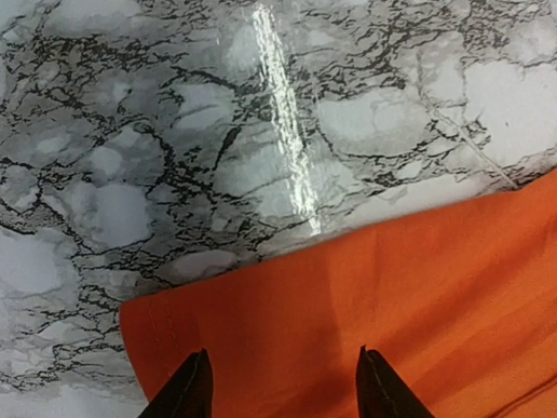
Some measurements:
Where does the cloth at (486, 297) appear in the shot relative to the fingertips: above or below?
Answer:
Above.
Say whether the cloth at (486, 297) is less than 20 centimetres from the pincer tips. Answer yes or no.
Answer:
Yes.
